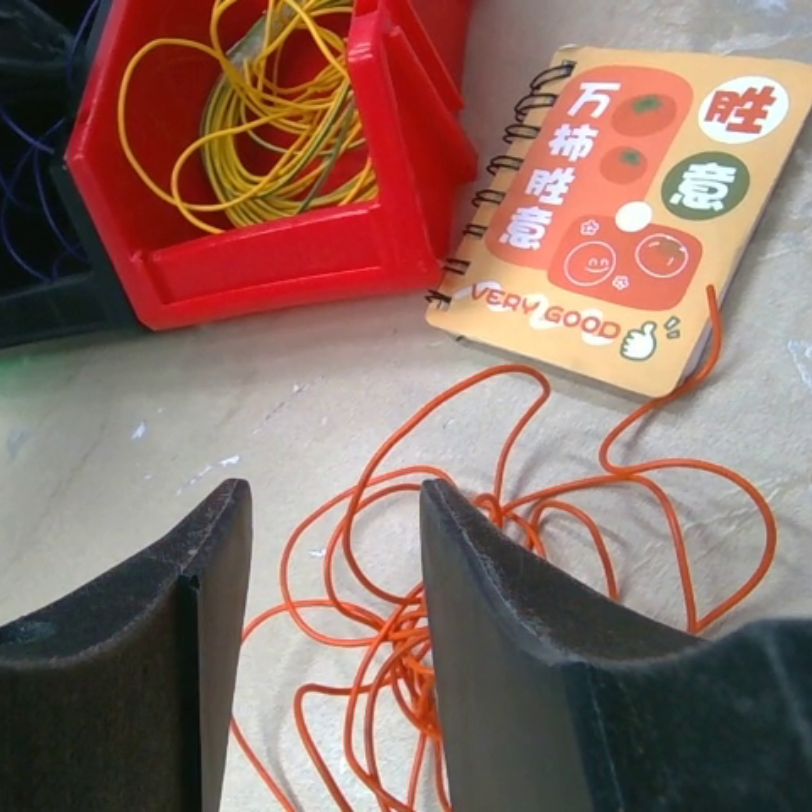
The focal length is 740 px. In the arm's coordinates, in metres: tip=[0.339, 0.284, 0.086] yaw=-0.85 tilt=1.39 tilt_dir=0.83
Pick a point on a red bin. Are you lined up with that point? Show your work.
Red bin: pixel (361, 249)
Going straight down, the gripper lands at: (479, 574)
Error right in the picture ≈ -0.012 m
Error up in the picture ≈ 0.092 m
Picture right, in the arm's axes = (cos(yaw), sin(yaw)) = (cos(-0.85), sin(-0.85)) = (0.660, -0.751)
Picture up, in the arm's axes = (-sin(yaw), cos(yaw)) = (0.751, 0.660)
Move = error right × picture right + error up × picture up = -0.012 × (0.660, -0.751) + 0.092 × (0.751, 0.660) = (0.061, 0.070) m
Goal = tip + move = (0.339, 0.284) + (0.061, 0.070) = (0.400, 0.354) m
Distance to move = √(0.061² + 0.070²) = 0.093 m
Lined up (within 0.02 m)? 0.093 ≥ 0.02, so no
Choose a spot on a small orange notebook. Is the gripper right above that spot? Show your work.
Small orange notebook: pixel (648, 136)
Going straight down, the gripper lands at: (479, 574)
Error right in the picture ≈ 0.071 m
Error up in the picture ≈ 0.116 m
Picture right, in the arm's axes = (cos(yaw), sin(yaw)) = (cos(-0.85), sin(-0.85)) = (0.660, -0.751)
Picture up, in the arm's axes = (-sin(yaw), cos(yaw)) = (0.751, 0.660)
Move = error right × picture right + error up × picture up = 0.071 × (0.660, -0.751) + 0.116 × (0.751, 0.660) = (0.134, 0.023) m
Goal = tip + move = (0.339, 0.284) + (0.134, 0.023) = (0.473, 0.307) m
Distance to move = √(0.134² + 0.023²) = 0.136 m
Lined up (within 0.02 m)? 0.136 ≥ 0.02, so no
